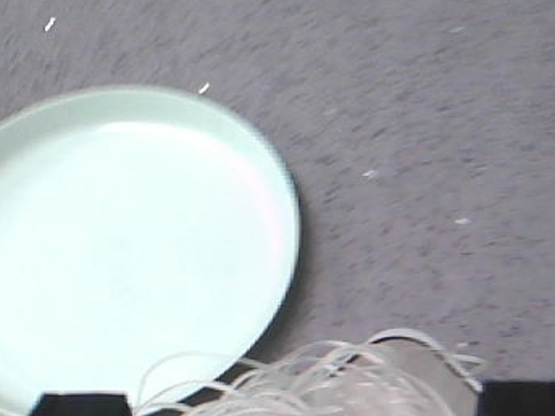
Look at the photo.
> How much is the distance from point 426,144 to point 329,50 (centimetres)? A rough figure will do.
8 centimetres.
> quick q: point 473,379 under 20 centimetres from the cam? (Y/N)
N.
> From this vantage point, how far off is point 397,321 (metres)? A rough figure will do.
0.36 metres.
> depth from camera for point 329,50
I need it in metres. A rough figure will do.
0.46 metres.
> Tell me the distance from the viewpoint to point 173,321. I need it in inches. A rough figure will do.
14 inches.
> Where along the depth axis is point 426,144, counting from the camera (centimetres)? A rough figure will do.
42 centimetres.
